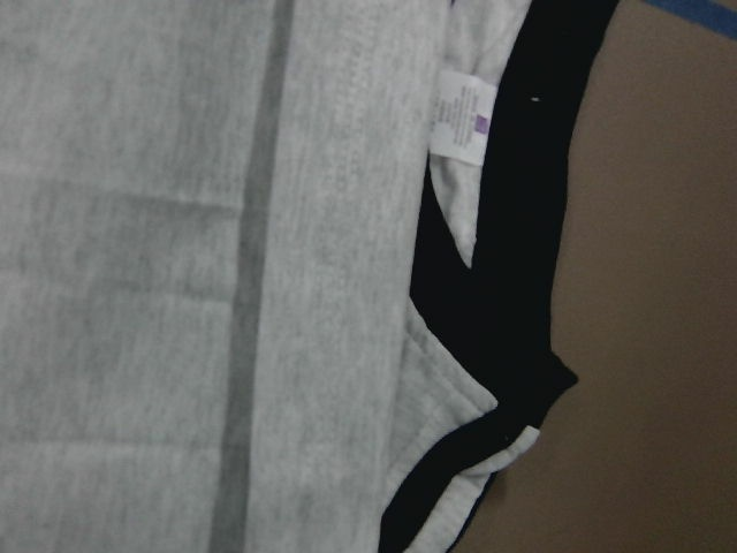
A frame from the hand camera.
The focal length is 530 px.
Input: Length of the small white label (longest side) in mm? No need to be exact.
Output: roughly 25 mm
Input: Estimate depth: the small white label. Give it in mm. No need to be exact.
Output: roughly 157 mm
